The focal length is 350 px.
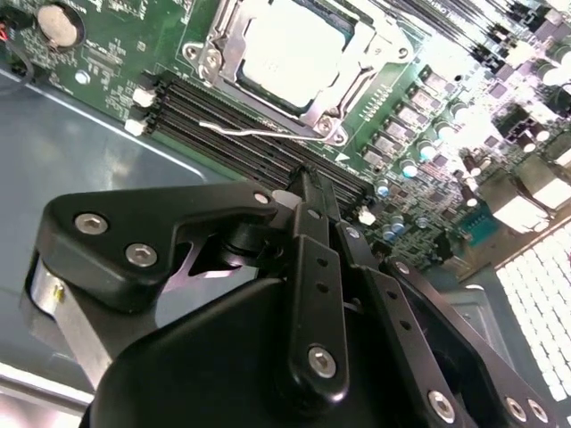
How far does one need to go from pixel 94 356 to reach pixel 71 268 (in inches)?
0.69

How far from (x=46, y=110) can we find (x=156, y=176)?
71 mm

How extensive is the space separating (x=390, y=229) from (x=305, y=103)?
0.342 ft

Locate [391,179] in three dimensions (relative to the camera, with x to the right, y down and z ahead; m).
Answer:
(0.068, -0.020, 0.224)

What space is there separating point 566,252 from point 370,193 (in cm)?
10.5

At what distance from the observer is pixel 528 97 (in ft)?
0.60

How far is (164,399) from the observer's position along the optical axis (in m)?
0.05

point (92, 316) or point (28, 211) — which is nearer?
point (92, 316)

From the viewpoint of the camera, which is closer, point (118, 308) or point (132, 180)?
point (118, 308)

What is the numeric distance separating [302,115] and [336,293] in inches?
5.25

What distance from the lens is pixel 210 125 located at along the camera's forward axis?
21.2 centimetres

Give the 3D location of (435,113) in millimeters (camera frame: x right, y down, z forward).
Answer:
(84, -54, 194)

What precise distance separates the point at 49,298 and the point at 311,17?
156 mm

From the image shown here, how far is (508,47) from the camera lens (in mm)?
157

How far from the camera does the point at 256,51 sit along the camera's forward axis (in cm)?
17.8

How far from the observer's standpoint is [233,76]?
0.617ft

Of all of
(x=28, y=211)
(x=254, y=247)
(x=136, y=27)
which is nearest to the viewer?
(x=254, y=247)

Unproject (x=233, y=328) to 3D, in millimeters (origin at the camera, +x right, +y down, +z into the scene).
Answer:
(-10, 24, 72)

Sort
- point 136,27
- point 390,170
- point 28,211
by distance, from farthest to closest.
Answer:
point 390,170 → point 136,27 → point 28,211

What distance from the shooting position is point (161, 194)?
93mm

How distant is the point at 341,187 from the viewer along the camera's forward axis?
0.746ft

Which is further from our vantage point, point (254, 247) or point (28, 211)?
point (28, 211)

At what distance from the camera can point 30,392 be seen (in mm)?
115
